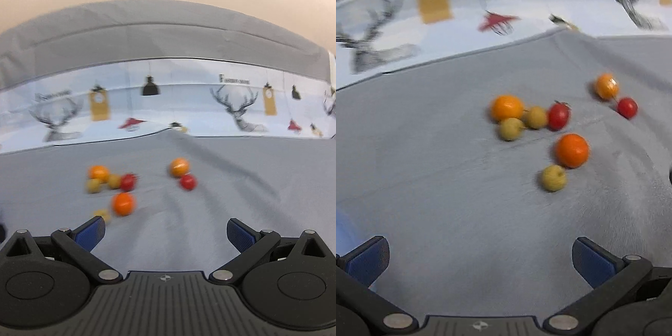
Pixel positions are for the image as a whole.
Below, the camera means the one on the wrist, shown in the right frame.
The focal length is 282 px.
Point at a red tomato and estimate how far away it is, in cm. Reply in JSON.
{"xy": [626, 107], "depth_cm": 33.9}
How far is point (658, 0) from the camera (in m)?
0.53
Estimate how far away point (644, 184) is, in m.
0.28
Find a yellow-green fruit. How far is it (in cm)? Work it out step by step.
Position in the image: (553, 177)
Edges: (539, 183), (566, 174)
Span in pixels = sqrt((566 - 539)**2 + (183 - 174)**2) = 28 px
True span ~ 2.9 cm
Distance = focal length * true span / span in pixels = 282 * 2.9 / 28 = 29.2 cm
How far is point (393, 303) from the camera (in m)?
0.22
